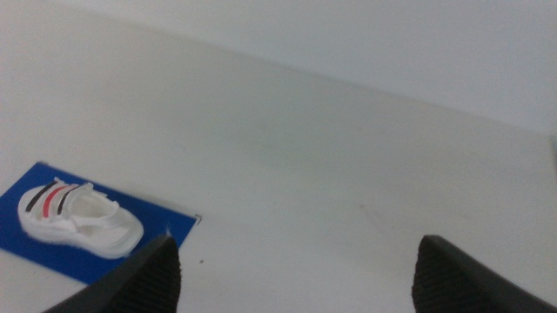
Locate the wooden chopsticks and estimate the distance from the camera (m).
I don't see the wooden chopsticks anywhere in the frame.
Which is the closer of the two, pixel (x=495, y=296) or pixel (x=473, y=246)? Reply in plain English.
Pixel (x=495, y=296) is the nearer one.
What distance is the can from the camera at? Measure in m. Roughly is fine. Reply in plain English.
The camera can't see the can from here.
Find the shoe. Give the pixel, then the depth in m.
(x=78, y=223), 0.36 m
